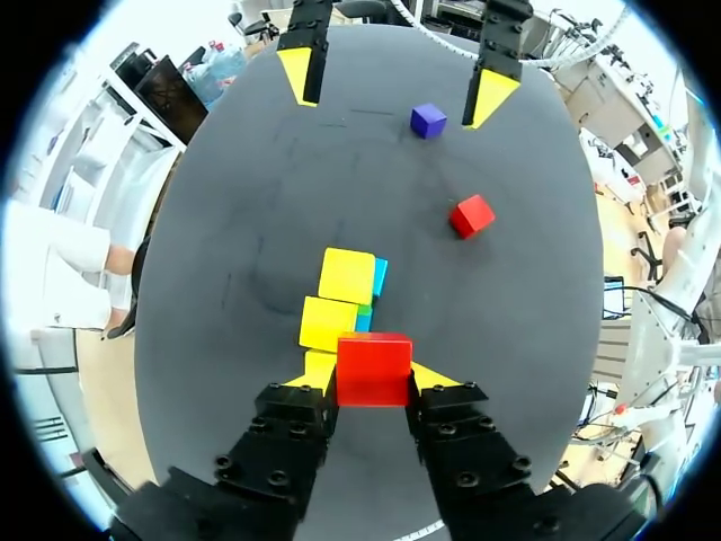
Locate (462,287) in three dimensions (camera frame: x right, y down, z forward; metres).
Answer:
(0.093, 0.013, 0.230)

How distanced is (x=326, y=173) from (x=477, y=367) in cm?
27.0

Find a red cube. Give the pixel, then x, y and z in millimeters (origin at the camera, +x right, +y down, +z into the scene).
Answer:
(373,370), at (1, 40, 94)

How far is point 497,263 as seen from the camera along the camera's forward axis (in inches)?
9.18

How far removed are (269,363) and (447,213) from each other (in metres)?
0.248

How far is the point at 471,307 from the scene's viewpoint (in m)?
0.227

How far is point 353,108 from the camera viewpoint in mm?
265

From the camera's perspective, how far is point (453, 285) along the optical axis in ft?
0.755

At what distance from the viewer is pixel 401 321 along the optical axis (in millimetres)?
226

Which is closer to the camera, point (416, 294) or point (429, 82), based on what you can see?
point (416, 294)

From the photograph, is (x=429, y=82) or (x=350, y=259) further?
(x=429, y=82)

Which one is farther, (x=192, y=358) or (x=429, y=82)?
(x=429, y=82)

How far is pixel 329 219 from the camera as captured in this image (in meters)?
0.241

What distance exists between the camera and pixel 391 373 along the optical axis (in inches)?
3.70

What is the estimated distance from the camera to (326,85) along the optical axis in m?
0.275

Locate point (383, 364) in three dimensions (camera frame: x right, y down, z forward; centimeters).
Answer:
(0.5, 3.7, 9.5)

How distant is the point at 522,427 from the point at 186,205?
53.1 centimetres

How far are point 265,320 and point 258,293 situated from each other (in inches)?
1.16
